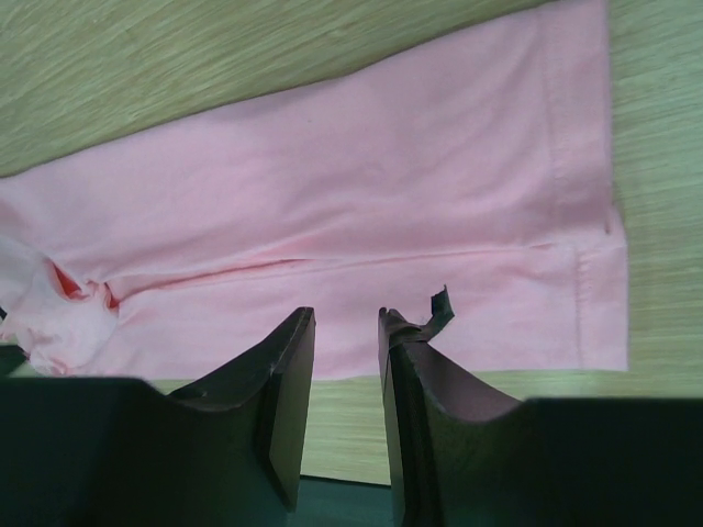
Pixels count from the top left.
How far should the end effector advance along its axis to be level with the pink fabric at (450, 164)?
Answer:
The pink fabric is 4.0 inches ahead.
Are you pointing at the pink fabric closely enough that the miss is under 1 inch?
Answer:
No
